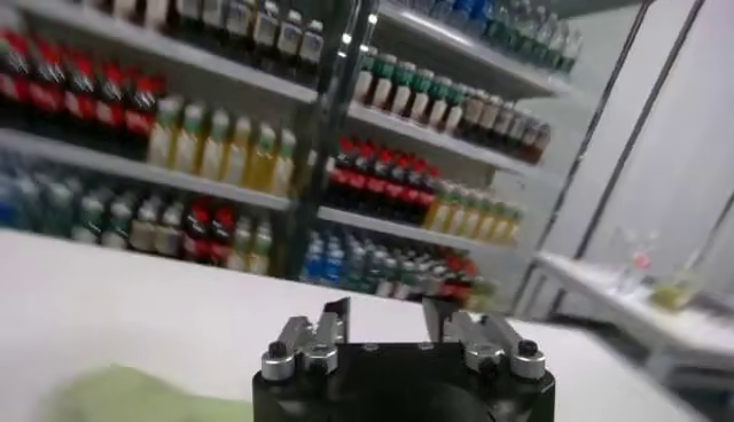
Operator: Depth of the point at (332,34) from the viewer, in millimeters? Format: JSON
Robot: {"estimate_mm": 1167}
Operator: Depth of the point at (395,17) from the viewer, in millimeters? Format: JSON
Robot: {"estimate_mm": 1174}
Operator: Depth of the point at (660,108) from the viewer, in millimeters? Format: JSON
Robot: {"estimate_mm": 2318}
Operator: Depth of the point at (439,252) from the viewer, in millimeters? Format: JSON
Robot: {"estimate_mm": 1671}
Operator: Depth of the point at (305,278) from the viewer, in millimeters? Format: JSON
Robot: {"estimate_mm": 1345}
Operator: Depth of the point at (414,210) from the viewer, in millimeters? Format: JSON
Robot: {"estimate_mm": 1443}
